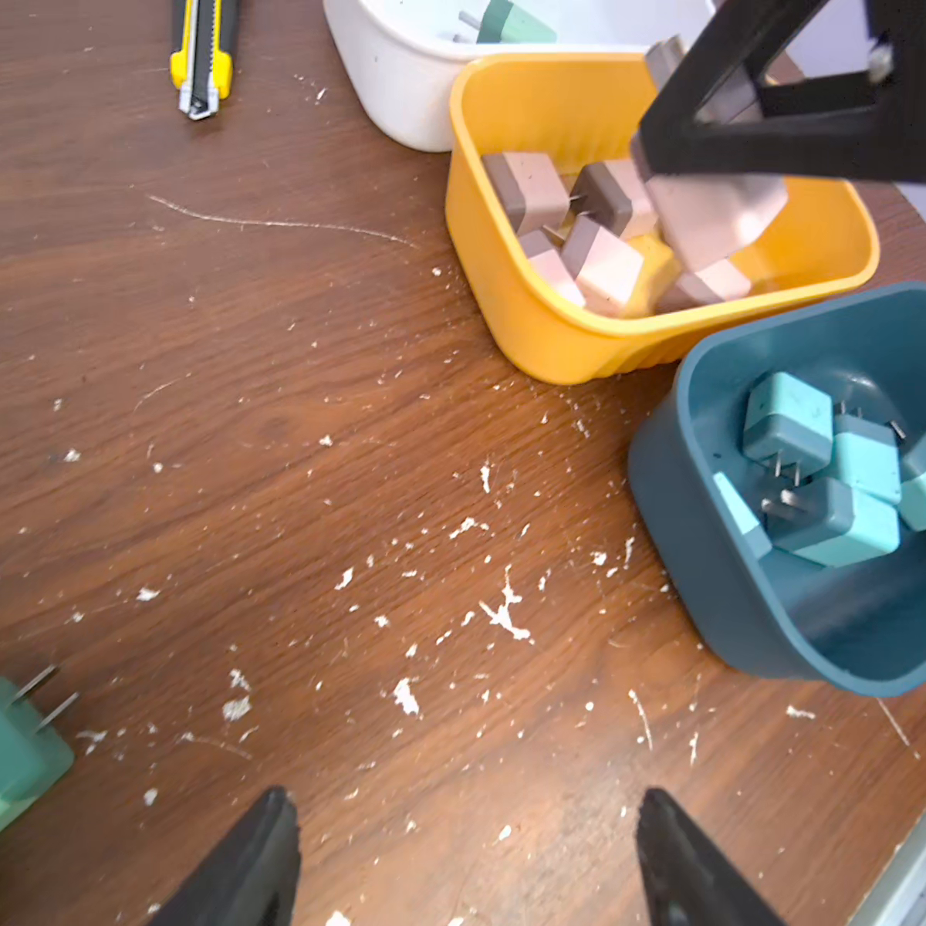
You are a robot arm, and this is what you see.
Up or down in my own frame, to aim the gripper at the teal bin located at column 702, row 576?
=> down
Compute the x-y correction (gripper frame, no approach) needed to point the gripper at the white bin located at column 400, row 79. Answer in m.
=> left 0.032m and up 0.153m
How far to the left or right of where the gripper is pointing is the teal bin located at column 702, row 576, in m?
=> right 0.114m
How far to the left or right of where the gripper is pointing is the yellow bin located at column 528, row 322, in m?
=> right 0.034m
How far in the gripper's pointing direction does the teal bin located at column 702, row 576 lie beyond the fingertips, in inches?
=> roughly 5.6in
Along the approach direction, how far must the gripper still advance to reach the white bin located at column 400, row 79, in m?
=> roughly 0.285m
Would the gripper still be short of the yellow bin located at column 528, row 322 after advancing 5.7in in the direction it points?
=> yes
